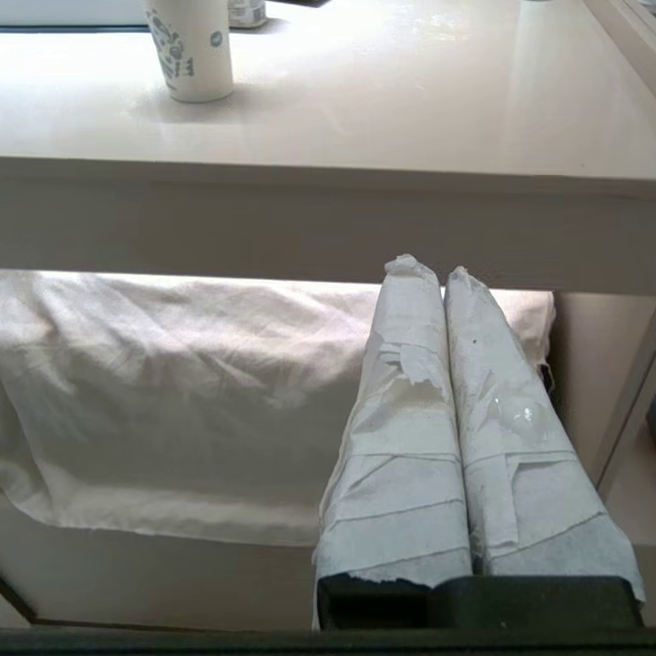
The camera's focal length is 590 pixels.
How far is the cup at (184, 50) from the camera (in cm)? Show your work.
Real span ≈ 5.4 cm
Edges: (157, 52), (229, 47)
Span in pixels = √((229 − 157)² + (52 − 47)²) = 72 px
Distance = focal length × real span ÷ span in pixels = 590 × 5.4 ÷ 72 = 44.2 cm
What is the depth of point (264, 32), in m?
0.625
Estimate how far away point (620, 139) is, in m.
0.434
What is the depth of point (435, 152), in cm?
41.6
